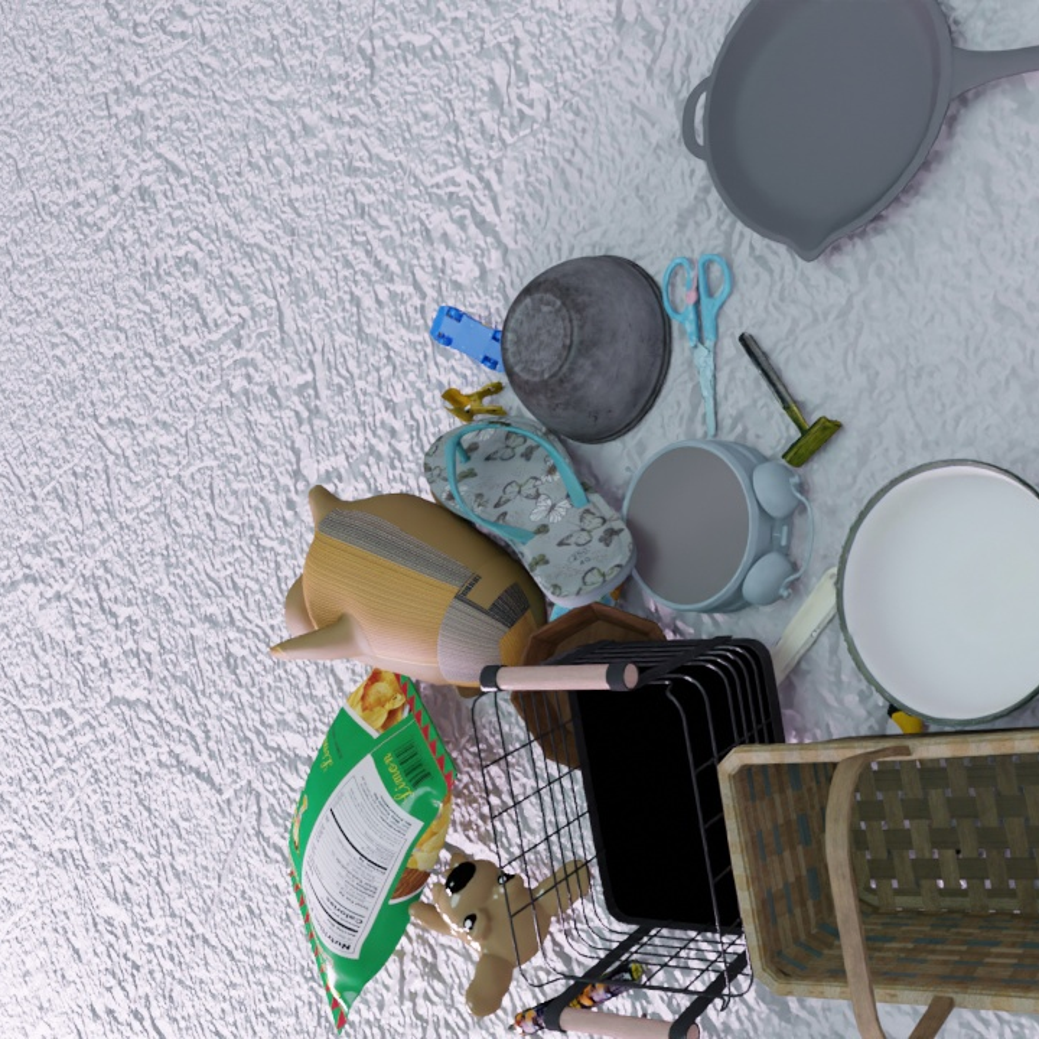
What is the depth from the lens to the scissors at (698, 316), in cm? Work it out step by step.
Edges: (722, 256), (704, 436)
True size across the line of sight: about 13.0 cm
Apparent size = sqrt((722 - 704)^2 + (436 - 256)^2) = 181 px
Focal length: about 1320 px
Distance = focal length * true size / apparent size = 1320 * 13.0 / 181 = 94.8 cm
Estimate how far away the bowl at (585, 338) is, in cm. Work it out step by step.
Edges: (588, 256), (588, 444)
True size across the line of sight: about 14.1 cm
Apparent size = 444 - 256 = 188 px
Distance = focal length * true size / apparent size = 1320 * 14.1 / 188 = 99.0 cm
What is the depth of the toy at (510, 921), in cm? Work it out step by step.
Edges: (584, 860), (470, 1010)
True size across the line of sight: about 14.2 cm
Apparent size = sqrt((584 - 470)^2 + (1010 - 860)^2) = 188 px
Distance = focal length * true size / apparent size = 1320 * 14.2 / 188 = 99.7 cm
